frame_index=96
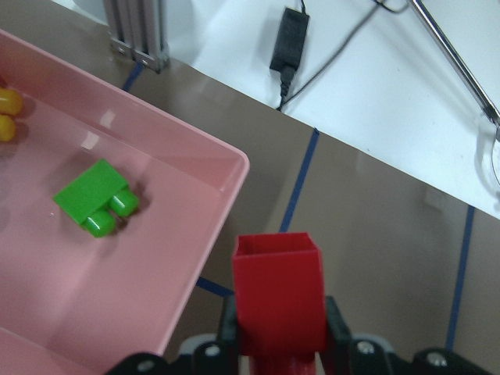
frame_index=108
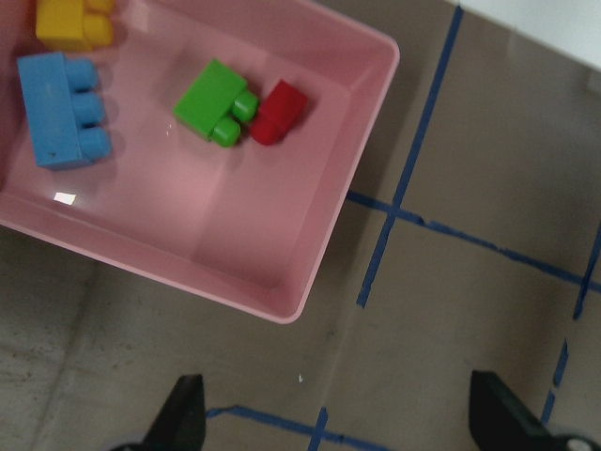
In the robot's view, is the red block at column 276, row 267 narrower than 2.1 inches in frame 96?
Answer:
Yes.
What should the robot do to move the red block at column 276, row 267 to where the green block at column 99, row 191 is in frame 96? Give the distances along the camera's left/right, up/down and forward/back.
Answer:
Left by 6.4 inches, up by 0.9 inches and forward by 9.3 inches.
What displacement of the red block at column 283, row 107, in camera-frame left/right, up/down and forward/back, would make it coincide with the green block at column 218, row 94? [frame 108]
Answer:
Left by 2.3 inches, up by 0.4 inches and back by 0.3 inches.
